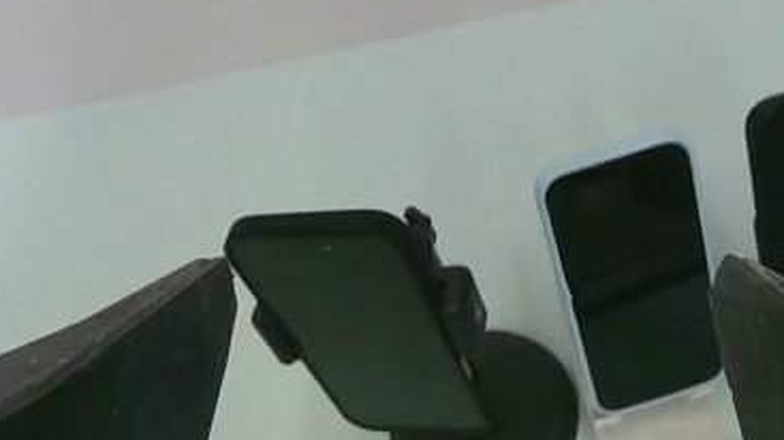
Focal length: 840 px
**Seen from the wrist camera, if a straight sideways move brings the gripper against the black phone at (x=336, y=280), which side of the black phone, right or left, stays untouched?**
Left

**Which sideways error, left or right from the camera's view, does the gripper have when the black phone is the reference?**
Right

